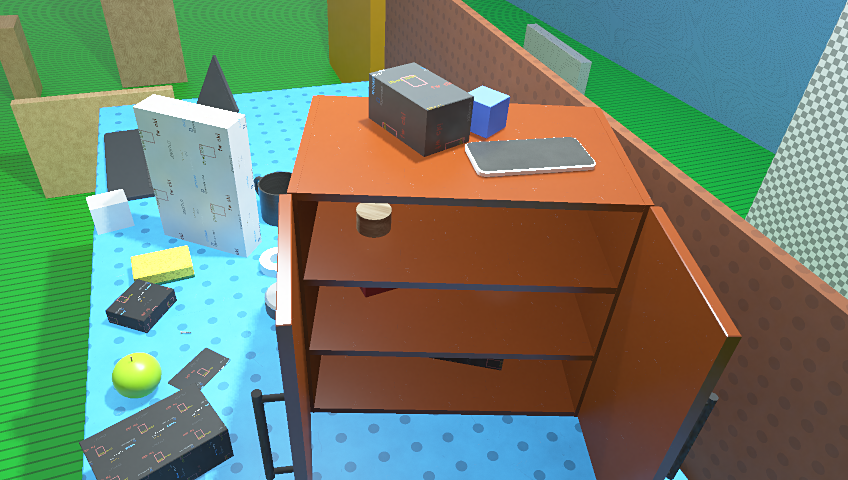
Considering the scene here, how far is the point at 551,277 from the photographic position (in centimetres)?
80.6

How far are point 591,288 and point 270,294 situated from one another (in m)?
0.567

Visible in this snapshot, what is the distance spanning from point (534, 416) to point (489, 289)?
0.282 metres

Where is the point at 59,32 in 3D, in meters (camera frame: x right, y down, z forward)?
(-2.366, -1.347, 4.015)

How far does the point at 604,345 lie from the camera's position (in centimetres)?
85.3

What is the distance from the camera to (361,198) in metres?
0.702

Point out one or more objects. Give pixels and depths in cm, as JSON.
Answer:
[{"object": "box", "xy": [141, 306], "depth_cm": 105.4}, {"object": "phone", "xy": [528, 156], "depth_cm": 77.4}]

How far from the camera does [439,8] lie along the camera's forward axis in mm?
1439

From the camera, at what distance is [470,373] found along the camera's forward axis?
39.60 inches

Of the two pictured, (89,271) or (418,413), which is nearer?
(418,413)

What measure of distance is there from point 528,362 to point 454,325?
0.641 ft

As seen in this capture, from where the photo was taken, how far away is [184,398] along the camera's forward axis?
2.857 ft

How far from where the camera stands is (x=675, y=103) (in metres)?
3.712

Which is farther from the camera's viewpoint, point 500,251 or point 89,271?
point 89,271

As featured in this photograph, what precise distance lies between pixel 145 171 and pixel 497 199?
101.4cm

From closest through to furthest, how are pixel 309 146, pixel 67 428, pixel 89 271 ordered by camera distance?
pixel 309 146
pixel 67 428
pixel 89 271

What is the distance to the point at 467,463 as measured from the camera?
0.889m

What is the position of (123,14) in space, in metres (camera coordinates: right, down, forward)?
(-1.563, -1.173, 3.218)
